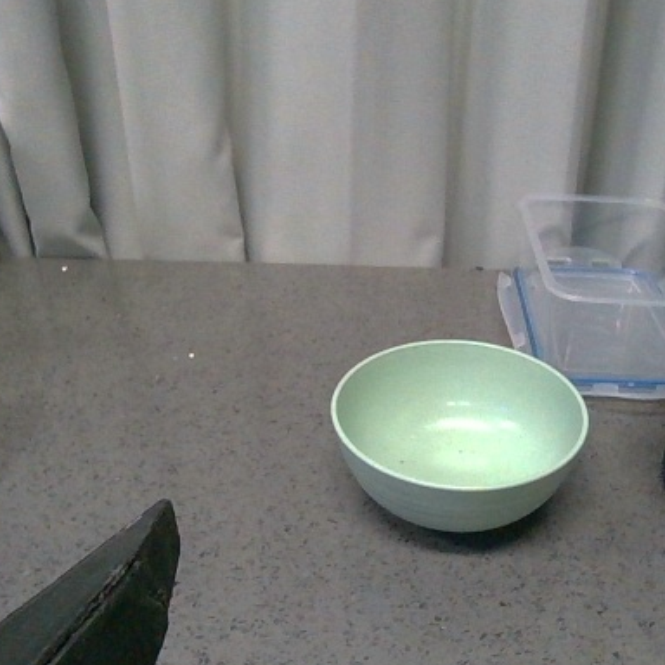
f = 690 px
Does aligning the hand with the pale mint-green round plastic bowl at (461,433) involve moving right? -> Yes
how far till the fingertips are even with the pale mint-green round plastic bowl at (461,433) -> Approx. 27.7cm
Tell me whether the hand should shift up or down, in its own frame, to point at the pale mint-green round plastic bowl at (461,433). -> Down
